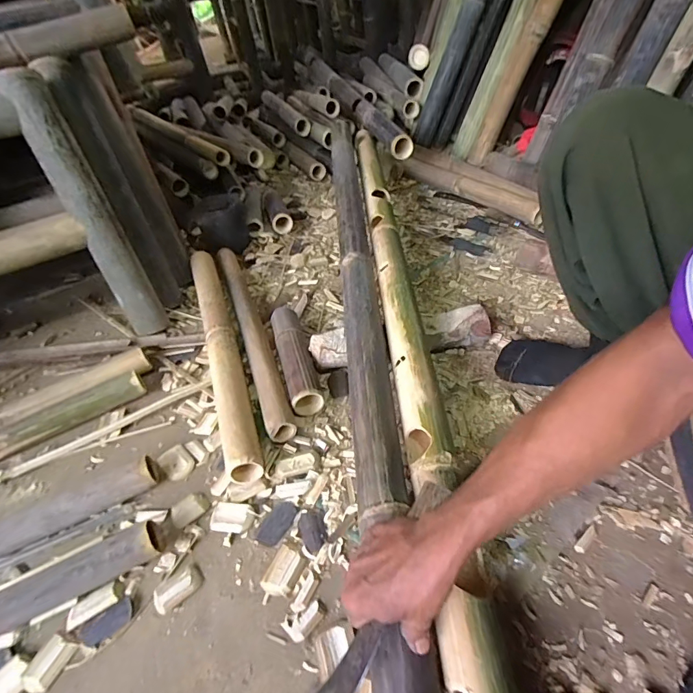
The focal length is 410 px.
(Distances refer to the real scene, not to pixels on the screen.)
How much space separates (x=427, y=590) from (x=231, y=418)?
1.370 ft

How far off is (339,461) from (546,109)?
1.083 metres

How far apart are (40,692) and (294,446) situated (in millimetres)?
407

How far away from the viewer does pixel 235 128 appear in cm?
159.0

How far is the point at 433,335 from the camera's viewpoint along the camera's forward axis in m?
0.744

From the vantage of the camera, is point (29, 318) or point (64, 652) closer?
point (64, 652)

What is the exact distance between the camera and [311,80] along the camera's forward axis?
2.090 m

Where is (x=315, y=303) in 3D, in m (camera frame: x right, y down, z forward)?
(-0.066, -0.096, 0.954)

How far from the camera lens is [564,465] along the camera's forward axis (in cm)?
29.4

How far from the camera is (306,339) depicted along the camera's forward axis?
33.61 inches

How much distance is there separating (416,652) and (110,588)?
1.350ft

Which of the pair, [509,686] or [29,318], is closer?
[509,686]

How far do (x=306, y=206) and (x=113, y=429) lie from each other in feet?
2.822

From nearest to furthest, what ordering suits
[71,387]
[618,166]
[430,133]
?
[618,166] < [71,387] < [430,133]

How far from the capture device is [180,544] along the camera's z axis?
574 mm

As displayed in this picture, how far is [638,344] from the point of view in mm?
287

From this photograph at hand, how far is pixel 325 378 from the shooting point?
770 mm

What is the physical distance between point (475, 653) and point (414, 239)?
3.044ft

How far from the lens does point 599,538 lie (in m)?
0.502

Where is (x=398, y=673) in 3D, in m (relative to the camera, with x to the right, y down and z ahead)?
(0.050, 0.309, 0.368)

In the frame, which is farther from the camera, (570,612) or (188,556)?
(188,556)

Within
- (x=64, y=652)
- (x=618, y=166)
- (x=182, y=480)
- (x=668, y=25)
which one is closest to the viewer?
(x=618, y=166)

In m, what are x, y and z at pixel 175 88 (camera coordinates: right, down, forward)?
(-0.864, -1.313, 2.252)
